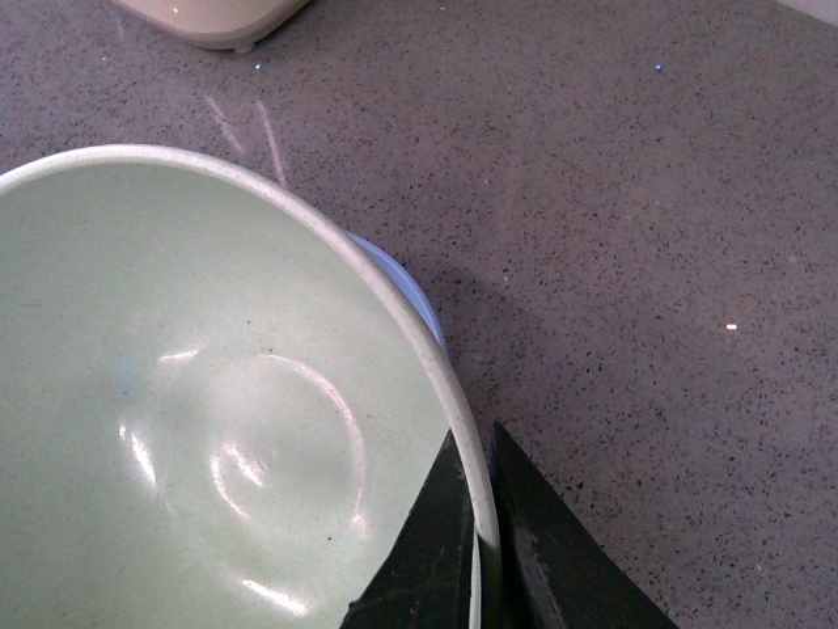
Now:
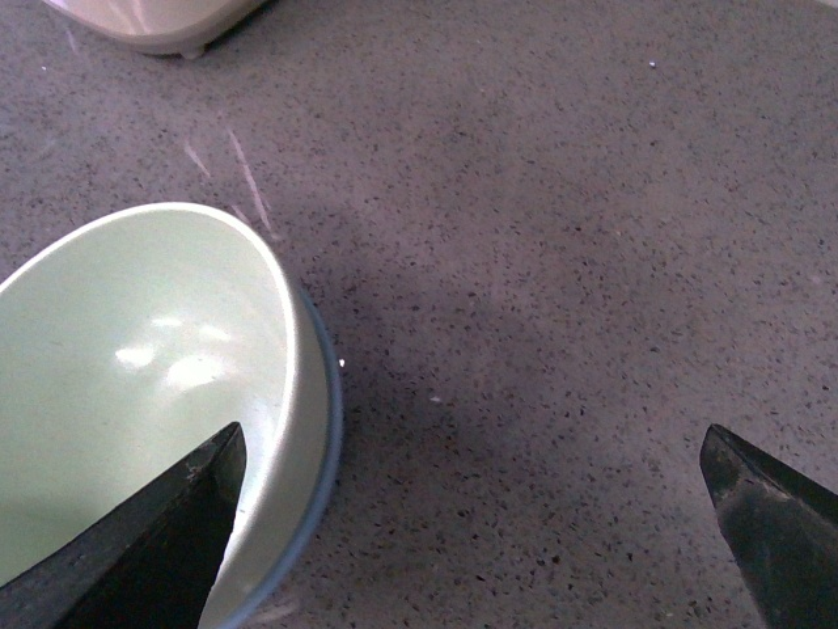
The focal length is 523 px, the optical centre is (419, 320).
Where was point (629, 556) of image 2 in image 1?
[638, 482]
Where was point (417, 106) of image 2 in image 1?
[451, 102]
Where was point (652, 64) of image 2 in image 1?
[658, 68]
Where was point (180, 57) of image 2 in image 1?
[232, 51]
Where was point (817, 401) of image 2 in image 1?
[790, 359]
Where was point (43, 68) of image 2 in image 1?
[104, 59]
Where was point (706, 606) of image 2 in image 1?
[698, 518]
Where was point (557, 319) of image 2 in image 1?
[578, 291]
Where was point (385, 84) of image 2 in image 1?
[422, 81]
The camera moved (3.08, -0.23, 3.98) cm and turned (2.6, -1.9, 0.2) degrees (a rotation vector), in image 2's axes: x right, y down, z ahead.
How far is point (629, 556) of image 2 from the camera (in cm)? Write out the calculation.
Match in image 1: (638, 482)
Lens distortion: small
Without the rotation = (638, 482) rotated by (-2.6, 1.9, -0.2) degrees = (663, 510)
Shift in y = 510 − 556 = -46 px
Pixels from centre = 510 − 320 = 190 px
Depth = (focal length × move down − pixels from centre × move ahead) ÷ shift = (523 × (-0.23) − 190 × 3.98) ÷ (-46) = (-120.29 − 756.2) ÷ (-46) = -876.49 ÷ (-46) = 19.1 cm
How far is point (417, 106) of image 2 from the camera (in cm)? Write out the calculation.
Match in image 1: (451, 102)
Lens distortion: small
Without the rotation = (451, 102) rotated by (-2.6, 1.9, -0.2) degrees = (467, 129)
Shift in x = 467 − 417 = 50 px
Pixels from centre = 467 − 419 = 48 px
Depth = (focal length × move right − pixels from centre × move ahead) ÷ shift = (523 × 3.08 − 48 × 3.98) ÷ 50 = (1610.84 − 191.04) ÷ 50 = 1419.8 ÷ 50 = 28.4 cm
